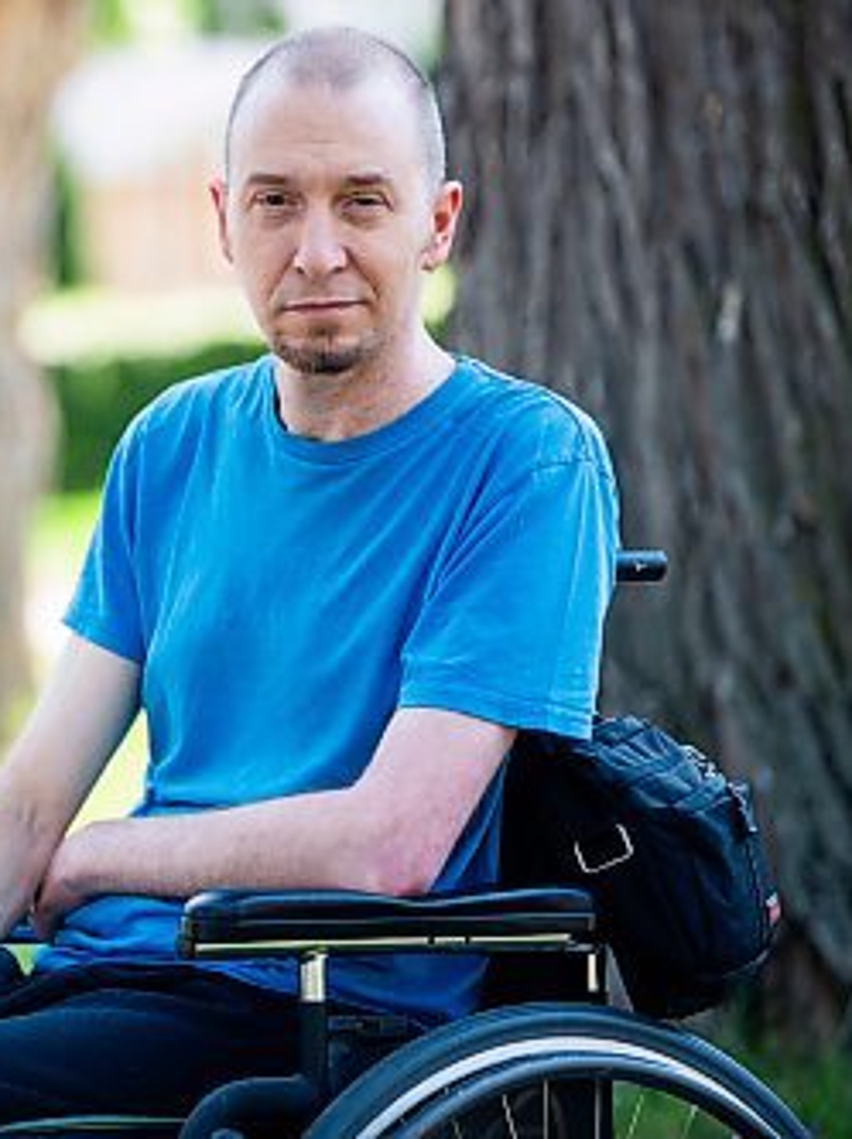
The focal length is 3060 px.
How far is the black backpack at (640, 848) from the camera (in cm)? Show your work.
Edges: (639, 718), (639, 1013)
Real size ≈ 29.2 cm
Size in the image = 1013 - 718 = 295 px
Depth = focal length · real size / size in the image = 3060 · 29.2 / 295 = 302.9 cm
